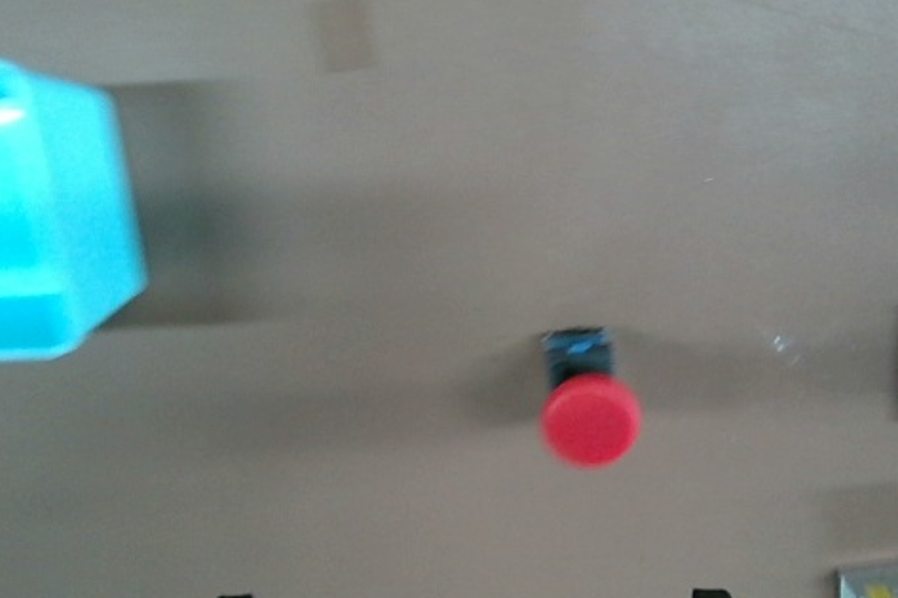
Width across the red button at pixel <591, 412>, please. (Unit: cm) about 3.9cm
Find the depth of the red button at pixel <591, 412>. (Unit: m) about 0.286m
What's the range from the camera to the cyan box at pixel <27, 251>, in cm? about 34.1cm
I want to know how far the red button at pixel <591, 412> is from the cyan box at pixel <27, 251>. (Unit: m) about 0.273m
